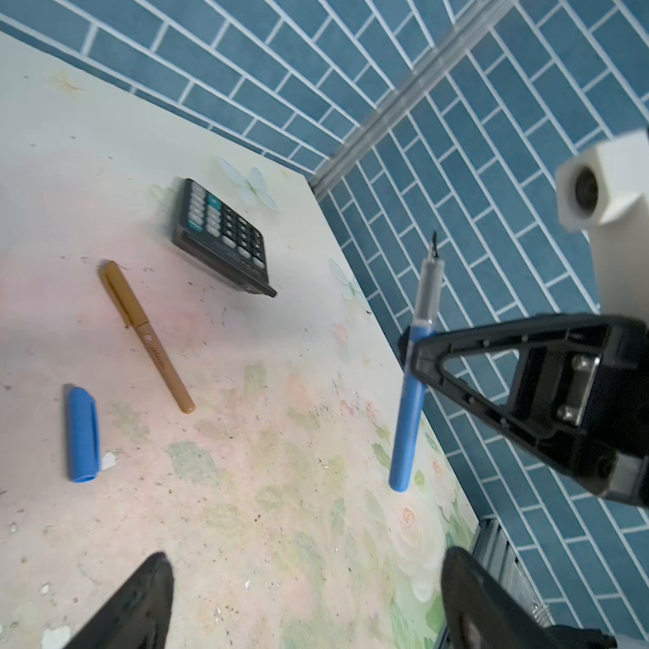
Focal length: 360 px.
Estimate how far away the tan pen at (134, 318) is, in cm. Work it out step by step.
True span ≈ 13.6 cm
Endpoints: (104, 265), (188, 412)
Span in the image = √((188 − 104)² + (412 − 265)²) = 169 px
Distance = focal length × true span ÷ span in the image = 360 × 13.6 ÷ 169 = 29.0 cm
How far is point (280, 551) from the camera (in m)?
0.321
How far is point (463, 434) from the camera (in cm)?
70.9
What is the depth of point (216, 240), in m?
0.403
